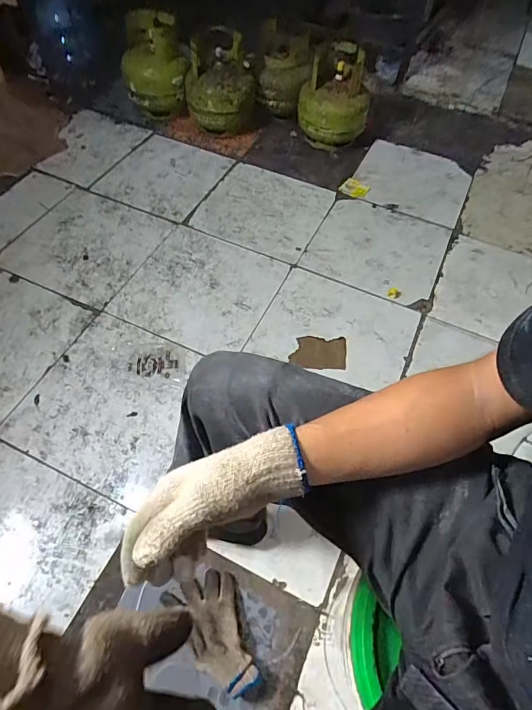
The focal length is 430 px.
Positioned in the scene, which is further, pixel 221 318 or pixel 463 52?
pixel 463 52

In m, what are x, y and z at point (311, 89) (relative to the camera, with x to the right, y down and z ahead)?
(0.152, -0.885, 1.432)

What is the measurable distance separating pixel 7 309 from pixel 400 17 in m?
1.81

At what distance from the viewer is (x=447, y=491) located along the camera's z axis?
432mm

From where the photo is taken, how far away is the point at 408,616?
1.360 ft

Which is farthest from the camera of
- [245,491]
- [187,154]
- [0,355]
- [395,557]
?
[187,154]

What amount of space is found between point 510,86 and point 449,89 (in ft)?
0.85

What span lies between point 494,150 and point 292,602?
163.2 cm

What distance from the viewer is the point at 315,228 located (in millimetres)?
1362

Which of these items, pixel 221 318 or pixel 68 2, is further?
pixel 68 2

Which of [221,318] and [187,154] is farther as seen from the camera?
[187,154]

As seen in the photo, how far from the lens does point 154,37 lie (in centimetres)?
152.1

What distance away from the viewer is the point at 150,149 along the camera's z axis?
1568mm

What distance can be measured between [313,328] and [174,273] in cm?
44.1

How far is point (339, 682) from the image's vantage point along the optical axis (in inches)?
28.97

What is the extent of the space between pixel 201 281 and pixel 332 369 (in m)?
0.46

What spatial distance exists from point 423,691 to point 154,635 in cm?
26.7

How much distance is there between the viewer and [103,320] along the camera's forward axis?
115.6 centimetres

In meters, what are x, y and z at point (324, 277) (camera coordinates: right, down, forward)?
(0.171, -0.228, 1.259)

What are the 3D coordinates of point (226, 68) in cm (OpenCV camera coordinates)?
(-13.8, -99.8, 149.5)

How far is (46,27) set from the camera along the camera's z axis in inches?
74.21

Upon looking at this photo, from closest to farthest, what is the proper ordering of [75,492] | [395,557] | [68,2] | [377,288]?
[395,557] < [75,492] < [377,288] < [68,2]

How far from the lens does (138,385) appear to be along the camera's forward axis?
1.05m
